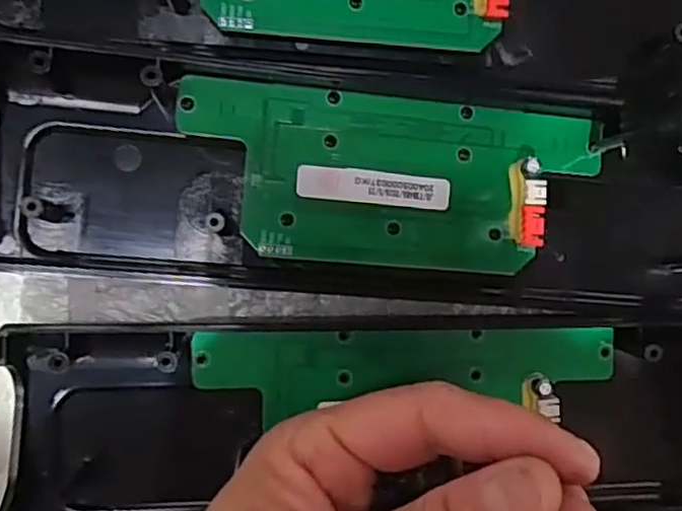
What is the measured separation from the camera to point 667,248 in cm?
23.6

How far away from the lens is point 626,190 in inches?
9.19

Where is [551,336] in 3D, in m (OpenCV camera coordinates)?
(0.071, 0.027, 0.228)

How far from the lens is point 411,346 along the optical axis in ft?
0.741

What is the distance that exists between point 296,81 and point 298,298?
0.071m

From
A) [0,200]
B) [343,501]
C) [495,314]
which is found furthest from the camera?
[495,314]

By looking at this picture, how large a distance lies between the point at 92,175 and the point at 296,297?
0.075 meters

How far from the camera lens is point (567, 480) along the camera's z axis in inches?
5.36

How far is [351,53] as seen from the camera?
0.222 m

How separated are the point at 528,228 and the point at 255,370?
99 millimetres

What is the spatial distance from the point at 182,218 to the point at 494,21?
0.119 m

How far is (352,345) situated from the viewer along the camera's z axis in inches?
8.73

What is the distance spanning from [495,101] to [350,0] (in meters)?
0.058

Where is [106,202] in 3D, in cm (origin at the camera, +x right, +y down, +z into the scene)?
(-7.3, -1.7, 21.8)

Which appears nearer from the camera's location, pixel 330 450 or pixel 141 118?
pixel 330 450

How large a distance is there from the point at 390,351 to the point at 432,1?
0.115 m

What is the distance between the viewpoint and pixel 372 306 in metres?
0.233

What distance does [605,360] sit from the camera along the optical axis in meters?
0.228

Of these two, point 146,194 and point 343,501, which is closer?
point 343,501

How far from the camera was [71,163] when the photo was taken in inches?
8.57

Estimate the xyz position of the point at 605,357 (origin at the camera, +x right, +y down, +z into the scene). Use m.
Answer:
(0.090, 0.035, 0.228)

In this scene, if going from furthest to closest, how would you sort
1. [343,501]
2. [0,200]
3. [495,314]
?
[495,314] > [0,200] > [343,501]

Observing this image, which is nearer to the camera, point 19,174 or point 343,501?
point 343,501
